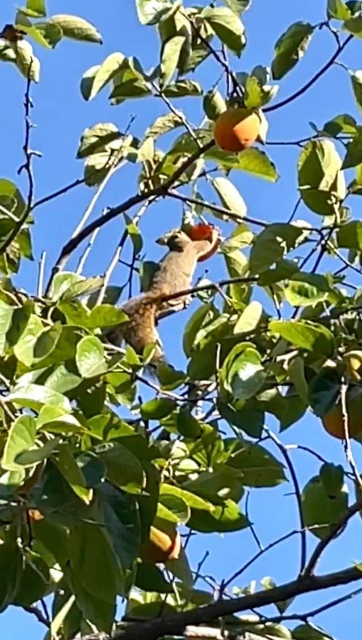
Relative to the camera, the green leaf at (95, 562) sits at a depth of two hundred one centimetres.
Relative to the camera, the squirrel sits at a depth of two hundred seventy-eight centimetres.
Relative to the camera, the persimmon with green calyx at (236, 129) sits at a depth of two hundred forty-six centimetres.
